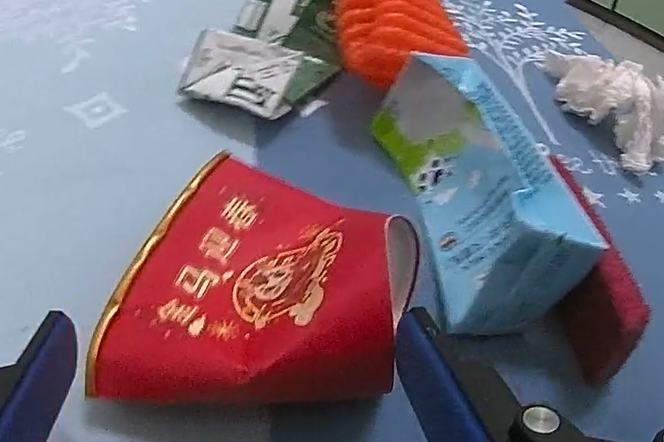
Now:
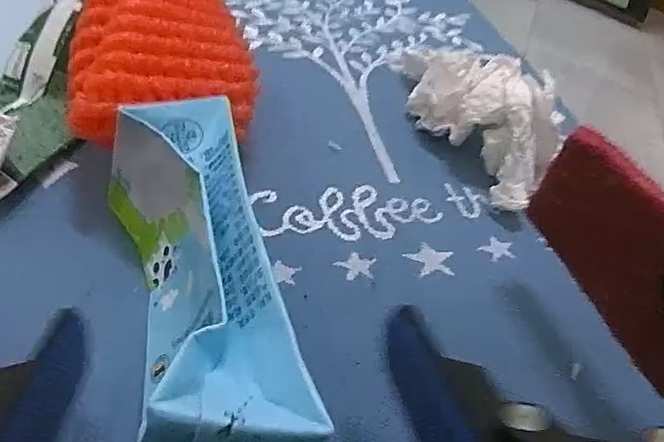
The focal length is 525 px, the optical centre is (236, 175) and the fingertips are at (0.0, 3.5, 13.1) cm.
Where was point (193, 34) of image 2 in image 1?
[435, 11]
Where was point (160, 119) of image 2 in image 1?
[438, 65]
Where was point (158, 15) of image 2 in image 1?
out of view
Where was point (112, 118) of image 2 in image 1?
[399, 60]
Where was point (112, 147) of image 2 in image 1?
[392, 83]
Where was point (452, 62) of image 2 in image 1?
[591, 63]
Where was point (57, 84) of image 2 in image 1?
[300, 37]
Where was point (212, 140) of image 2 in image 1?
[470, 86]
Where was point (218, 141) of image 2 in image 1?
[477, 87]
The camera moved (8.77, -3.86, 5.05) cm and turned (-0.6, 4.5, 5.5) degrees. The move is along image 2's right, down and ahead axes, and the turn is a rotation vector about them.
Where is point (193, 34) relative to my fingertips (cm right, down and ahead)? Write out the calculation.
In image 1: (435, 11)
Lens distortion: too large to triangulate
Depth: about 19.3 cm
Right of the camera: about -1.6 cm
Down from the camera: about -5.4 cm
From the fingertips = (right, down, depth) - fingertips = (-1.6, -5.4, 19.3) - (0.0, 3.5, 13.1) = (-1.6, -8.9, 6.2) cm
Is that point where the fingertips would close? no
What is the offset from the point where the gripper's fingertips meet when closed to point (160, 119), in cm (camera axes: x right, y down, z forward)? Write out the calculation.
In image 1: (438, 65)
Lens distortion: too large to triangulate
Depth: about 16.1 cm
Right of the camera = (x - centre x) * depth / focal length = (160 - 236) * 16.1 / 525 = -2.3 cm
Down from the camera = (y - centre y) * depth / focal length = (119 - 175) * 16.1 / 525 = -1.7 cm
From the fingertips = (right, down, depth) - fingertips = (-2.3, -1.7, 16.1) - (0.0, 3.5, 13.1) = (-2.3, -5.2, 3.0) cm
Is that point where the fingertips would close? no
